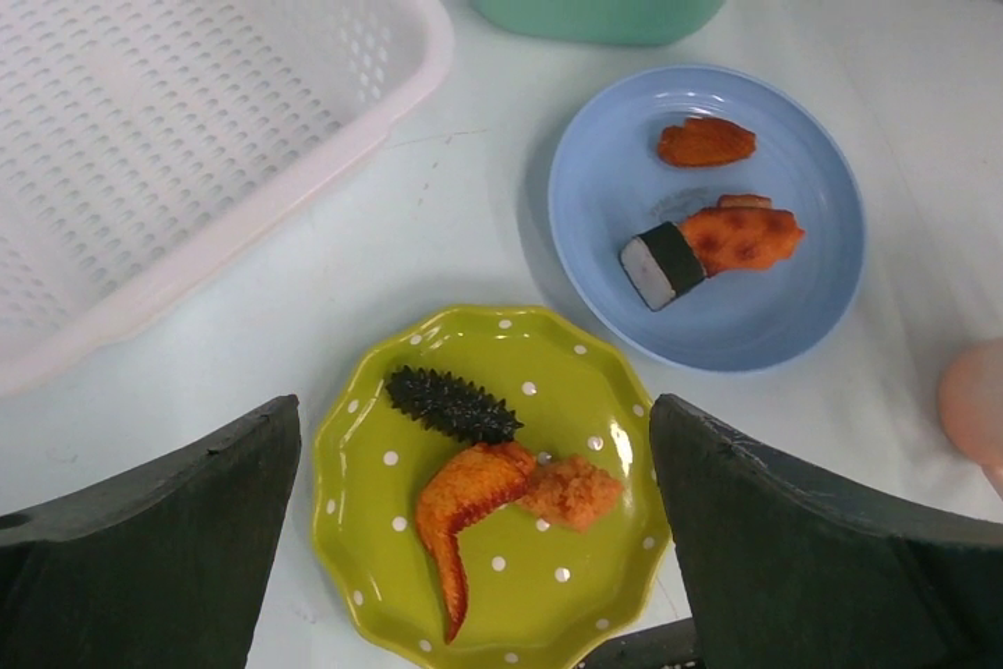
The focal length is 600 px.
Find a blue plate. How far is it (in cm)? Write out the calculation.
Location: (752, 317)
Endpoints: (550, 218), (862, 218)
Apparent size = 862 - 550 = 312 px
Physical size ≈ 19.6 cm
Depth = focal length × physical size / apparent size = 600 × 19.6 / 312 = 37.7 cm
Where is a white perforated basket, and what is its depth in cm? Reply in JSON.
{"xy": [117, 128], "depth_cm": 35.1}
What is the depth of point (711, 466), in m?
0.11
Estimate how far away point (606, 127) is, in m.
0.38
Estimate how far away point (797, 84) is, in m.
0.41
